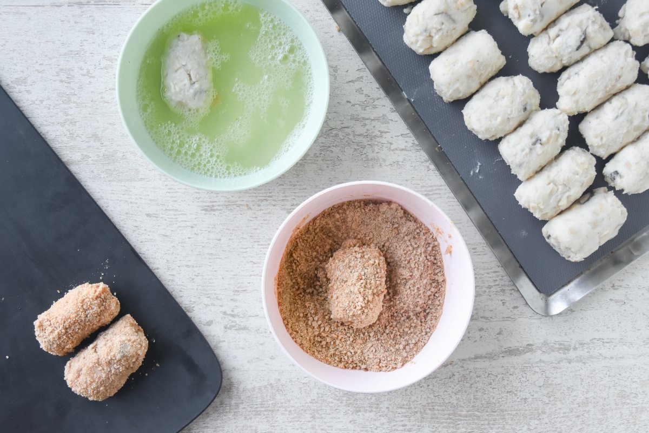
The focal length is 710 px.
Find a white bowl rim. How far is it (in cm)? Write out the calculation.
Position in the image: (265, 272)
Edge pixels: (298, 205), (432, 371)
Apparent size = sqrt((432 - 298)**2 + (371 - 205)**2) = 213 px
Real size ~ 14.3 cm
Depth = focal length * real size / apparent size = 710 * 14.3 / 213 = 47.7 cm
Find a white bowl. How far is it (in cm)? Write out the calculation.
Position in the image: (450, 308)
Edge pixels: (291, 214), (452, 351)
Apparent size = sqrt((452 - 291)**2 + (351 - 214)**2) = 211 px
Real size ~ 14.5 cm
Depth = focal length * real size / apparent size = 710 * 14.5 / 211 = 48.8 cm
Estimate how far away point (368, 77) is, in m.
0.525
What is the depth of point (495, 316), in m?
0.535
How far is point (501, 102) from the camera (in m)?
0.495
